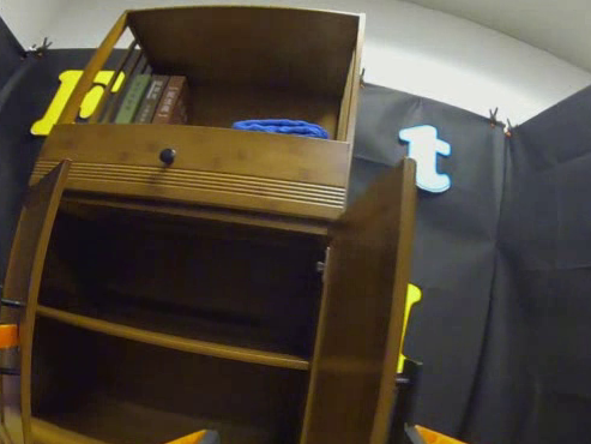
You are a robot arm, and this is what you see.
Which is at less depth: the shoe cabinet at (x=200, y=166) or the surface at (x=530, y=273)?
The shoe cabinet at (x=200, y=166).

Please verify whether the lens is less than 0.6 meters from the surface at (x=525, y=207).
Nope.

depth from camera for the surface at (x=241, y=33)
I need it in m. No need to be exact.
0.85 meters.

